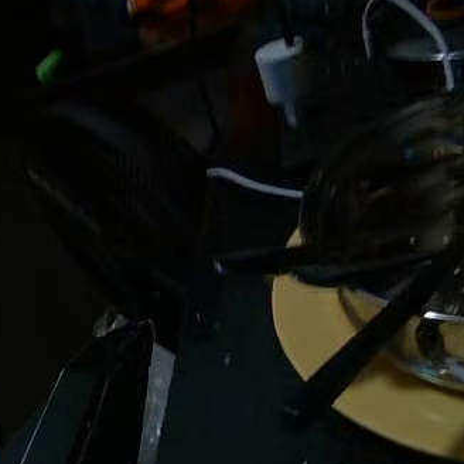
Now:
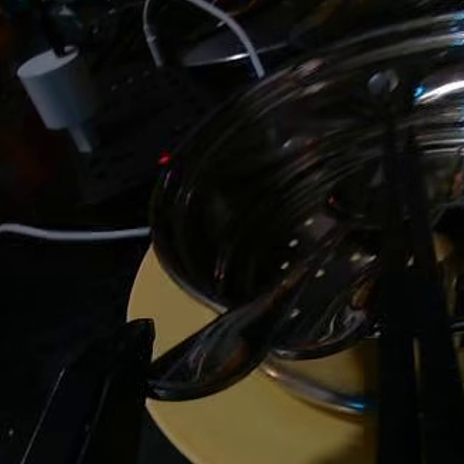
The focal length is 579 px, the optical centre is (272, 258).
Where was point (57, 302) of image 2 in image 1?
[245, 235]
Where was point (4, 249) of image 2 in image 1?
[216, 188]
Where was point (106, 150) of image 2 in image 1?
[306, 125]
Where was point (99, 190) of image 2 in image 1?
[294, 157]
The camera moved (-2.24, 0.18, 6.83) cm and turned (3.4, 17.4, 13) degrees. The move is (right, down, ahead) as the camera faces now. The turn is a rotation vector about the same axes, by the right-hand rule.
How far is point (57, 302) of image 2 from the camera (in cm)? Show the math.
Match in image 1: (245, 235)
Lens distortion: small
With the camera's turn undone = (245, 235) rotated by (-3.4, -17.4, -13) degrees = (61, 297)
Disparity in y = 297 - 302 = -5 px, too small to triangulate
Depth ~ 27.0 cm
